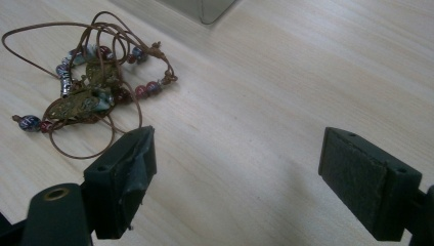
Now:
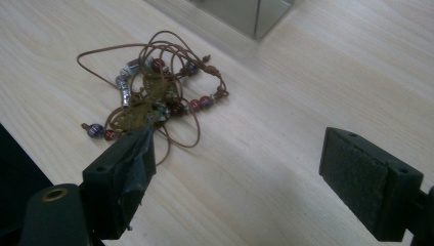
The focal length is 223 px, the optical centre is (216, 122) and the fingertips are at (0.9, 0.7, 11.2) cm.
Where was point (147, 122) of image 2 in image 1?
[85, 108]
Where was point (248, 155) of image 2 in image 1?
[198, 140]
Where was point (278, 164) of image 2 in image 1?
[230, 147]
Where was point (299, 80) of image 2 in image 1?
[252, 63]
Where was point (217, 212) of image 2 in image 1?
[164, 203]
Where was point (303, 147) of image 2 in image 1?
[256, 128]
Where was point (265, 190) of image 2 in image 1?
[216, 175]
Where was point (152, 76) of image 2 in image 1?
[95, 63]
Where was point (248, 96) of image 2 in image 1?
[198, 81]
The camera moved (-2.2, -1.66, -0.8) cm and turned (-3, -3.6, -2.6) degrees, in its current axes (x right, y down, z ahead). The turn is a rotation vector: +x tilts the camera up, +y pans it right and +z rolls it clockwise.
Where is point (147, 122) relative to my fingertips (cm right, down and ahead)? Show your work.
Match in image 1: (85, 108)
Lens distortion: small
With the camera's turn undone = (85, 108) rotated by (3, 3.6, 2.6) degrees = (104, 91)
Disparity in x = 104 - 147 = -43 px
Pixels from centre = 104 - 216 = -112 px
Depth = (focal length * move right - pixels from centre * move ahead) / disparity = (223 * (-2.2) - (-112) * (-0.8)) / (-43) = (-490.6 - 89.6) / (-43) = -580.2 / (-43) = 13.5 cm
Right of the camera = (x - centre x) * depth / focal length = (147 - 216) * 13.5 / 223 = -4.2 cm
Down from the camera = (y - centre y) * depth / focal length = (122 - 122) * 13.5 / 223 = 0.0 cm
Offset = (right, down, depth) - fingertips = (-4.2, 0.0, 13.5) - (0.9, 0.7, 11.2) = (-5.1, -0.7, 2.3) cm
Would the fingertips close on that exact spot? no
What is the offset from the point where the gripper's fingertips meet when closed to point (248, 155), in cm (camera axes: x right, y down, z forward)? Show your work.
Match in image 1: (198, 140)
Lens distortion: small
With the camera's turn undone = (198, 140) rotated by (3, 3.6, 2.6) degrees = (212, 128)
Disparity in x = 212 - 248 = -36 px
Pixels from centre = 212 - 216 = -4 px
Depth = (focal length * move right - pixels from centre * move ahead) / disparity = (223 * (-2.2) - (-4) * (-0.8)) / (-36) = (-490.6 - 3.2) / (-36) = -493.8 / (-36) = 13.7 cm
Right of the camera = (x - centre x) * depth / focal length = (248 - 216) * 13.7 / 223 = 2.0 cm
Down from the camera = (y - centre y) * depth / focal length = (155 - 122) * 13.7 / 223 = 2.0 cm
Offset = (right, down, depth) - fingertips = (2.0, 2.0, 13.7) - (0.9, 0.7, 11.2) = (1.1, 1.3, 2.5) cm
Would the fingertips close on that exact spot? no
